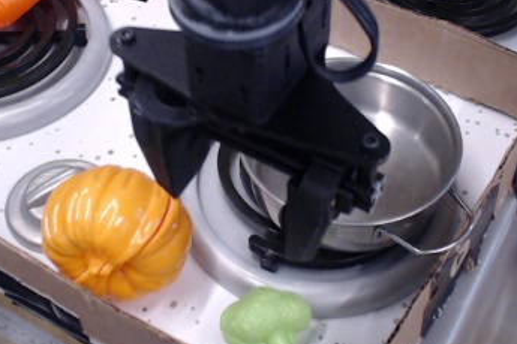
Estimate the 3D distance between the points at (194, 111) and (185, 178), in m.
0.05
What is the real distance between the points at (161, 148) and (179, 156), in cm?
1.7
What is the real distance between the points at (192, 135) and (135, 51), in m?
0.05
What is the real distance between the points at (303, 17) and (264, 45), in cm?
2.4
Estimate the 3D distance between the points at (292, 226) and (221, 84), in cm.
6.1
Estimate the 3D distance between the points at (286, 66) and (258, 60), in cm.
2.2
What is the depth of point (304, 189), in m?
0.29
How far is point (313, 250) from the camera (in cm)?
31.4
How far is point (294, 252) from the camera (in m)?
0.32
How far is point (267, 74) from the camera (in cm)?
26.8
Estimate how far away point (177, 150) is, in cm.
33.1
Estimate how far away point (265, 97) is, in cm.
27.5
